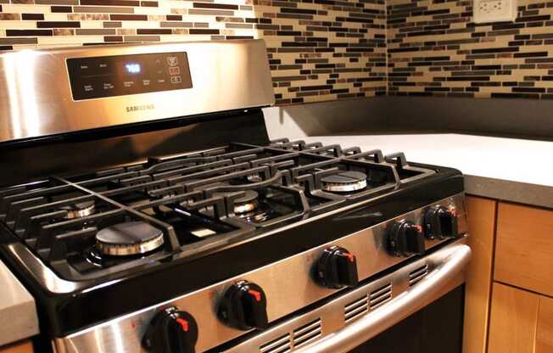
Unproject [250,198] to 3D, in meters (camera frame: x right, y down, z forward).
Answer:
(-0.04, 0.03, 0.83)

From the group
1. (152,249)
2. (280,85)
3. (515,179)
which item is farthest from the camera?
(280,85)

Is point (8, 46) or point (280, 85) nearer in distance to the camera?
point (8, 46)

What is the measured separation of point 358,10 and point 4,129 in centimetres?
116

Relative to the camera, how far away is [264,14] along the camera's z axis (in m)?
1.44

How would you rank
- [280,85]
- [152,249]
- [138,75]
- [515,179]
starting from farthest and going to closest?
[280,85] → [138,75] → [515,179] → [152,249]

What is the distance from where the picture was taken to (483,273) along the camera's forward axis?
1032 mm

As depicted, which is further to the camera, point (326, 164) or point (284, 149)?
point (284, 149)

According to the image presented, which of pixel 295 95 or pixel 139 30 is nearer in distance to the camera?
pixel 139 30

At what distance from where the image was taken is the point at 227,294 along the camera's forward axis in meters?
0.66

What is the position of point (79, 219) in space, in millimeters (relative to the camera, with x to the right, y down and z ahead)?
(-253, 55, 669)

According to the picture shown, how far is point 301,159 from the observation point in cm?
115

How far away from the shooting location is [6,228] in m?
0.76

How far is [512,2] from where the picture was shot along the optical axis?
142cm

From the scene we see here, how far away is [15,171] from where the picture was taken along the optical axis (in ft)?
3.24

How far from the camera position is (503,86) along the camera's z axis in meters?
1.50

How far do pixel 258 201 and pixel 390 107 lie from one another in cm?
105

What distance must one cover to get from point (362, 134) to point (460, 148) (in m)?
0.37

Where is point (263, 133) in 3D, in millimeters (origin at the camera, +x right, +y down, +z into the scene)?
(-34, -110, 1341)

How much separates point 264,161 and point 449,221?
36 centimetres

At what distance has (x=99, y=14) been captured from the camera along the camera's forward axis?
3.77 ft

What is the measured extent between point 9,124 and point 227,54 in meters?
0.50

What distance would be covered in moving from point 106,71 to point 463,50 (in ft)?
3.47
